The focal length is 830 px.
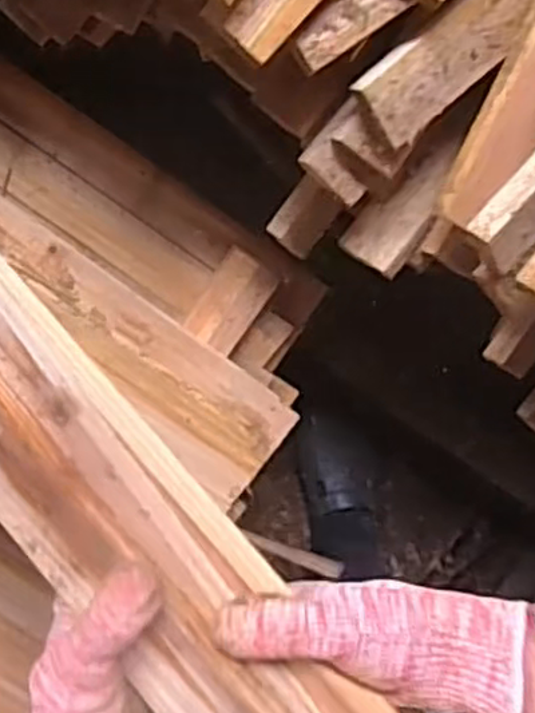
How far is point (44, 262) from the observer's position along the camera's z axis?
718 millimetres

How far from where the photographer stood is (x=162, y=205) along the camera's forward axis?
0.809 metres

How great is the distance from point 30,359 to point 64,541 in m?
0.097

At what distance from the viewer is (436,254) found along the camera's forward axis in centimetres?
68.7

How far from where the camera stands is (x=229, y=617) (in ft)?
1.362

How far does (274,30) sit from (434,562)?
75.4cm

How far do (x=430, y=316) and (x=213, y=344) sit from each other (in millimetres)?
289

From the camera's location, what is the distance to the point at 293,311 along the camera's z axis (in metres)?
0.849

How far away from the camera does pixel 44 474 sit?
0.423 m

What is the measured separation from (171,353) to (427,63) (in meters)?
0.323

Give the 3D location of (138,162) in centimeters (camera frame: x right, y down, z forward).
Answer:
(-12.8, -19.1, 80.1)

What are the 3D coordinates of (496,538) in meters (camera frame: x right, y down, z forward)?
(0.274, 0.220, 1.090)

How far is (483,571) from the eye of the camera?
109.9cm

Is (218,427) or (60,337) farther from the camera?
(218,427)

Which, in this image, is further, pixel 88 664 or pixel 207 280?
pixel 207 280

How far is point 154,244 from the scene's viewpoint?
0.809 metres

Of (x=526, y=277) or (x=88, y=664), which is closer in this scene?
(x=88, y=664)

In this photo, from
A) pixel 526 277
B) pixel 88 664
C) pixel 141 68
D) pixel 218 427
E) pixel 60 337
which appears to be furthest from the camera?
pixel 141 68

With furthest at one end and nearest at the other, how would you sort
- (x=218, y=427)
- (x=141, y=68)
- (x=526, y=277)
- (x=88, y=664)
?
1. (x=141, y=68)
2. (x=218, y=427)
3. (x=526, y=277)
4. (x=88, y=664)

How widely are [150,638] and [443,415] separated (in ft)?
2.174

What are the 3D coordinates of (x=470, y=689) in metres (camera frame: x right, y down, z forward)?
(0.092, 0.156, 0.419)

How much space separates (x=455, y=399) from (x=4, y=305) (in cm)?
68.4

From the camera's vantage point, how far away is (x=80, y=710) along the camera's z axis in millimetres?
406
